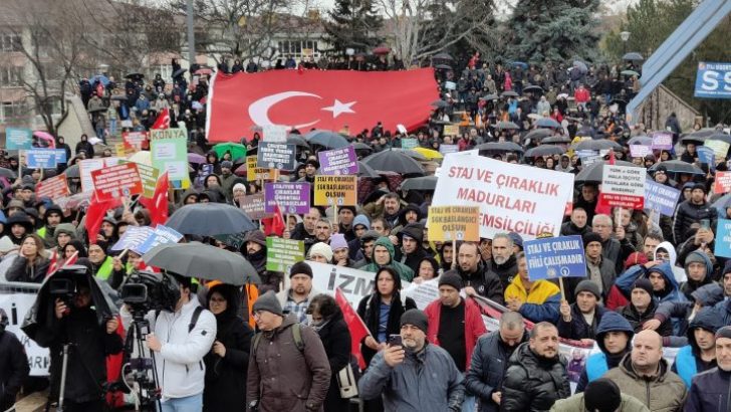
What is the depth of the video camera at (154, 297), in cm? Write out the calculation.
Edge pixels: (120, 294), (180, 294)
True span: about 37.4 cm
Span in the image = 180 - 120 = 60 px
Focal length: about 1230 px
Distance = focal length * true span / span in the image = 1230 * 37.4 / 60 = 766.7 cm
